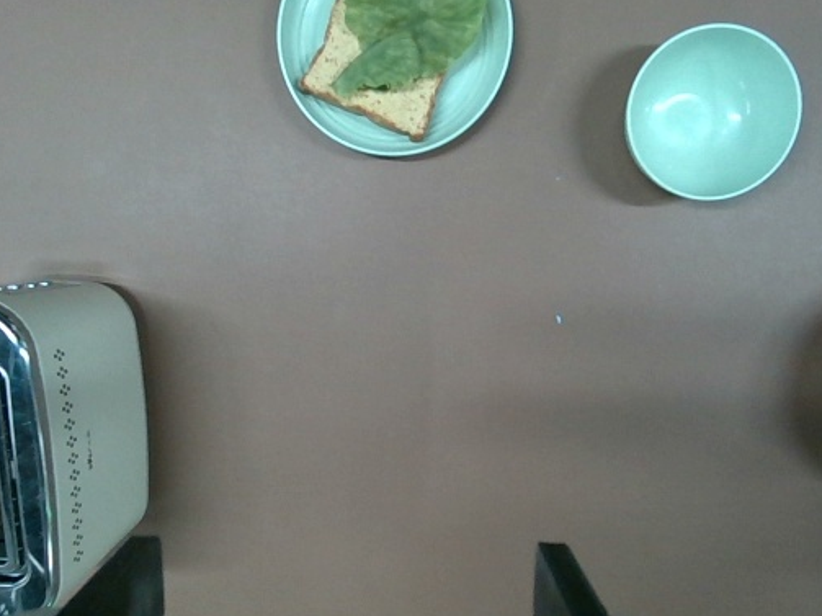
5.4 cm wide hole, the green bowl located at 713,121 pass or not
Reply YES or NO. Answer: NO
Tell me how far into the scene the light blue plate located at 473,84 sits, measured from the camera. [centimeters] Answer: 54.2
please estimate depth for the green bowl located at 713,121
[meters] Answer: 0.534
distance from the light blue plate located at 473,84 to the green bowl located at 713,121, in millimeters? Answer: 206
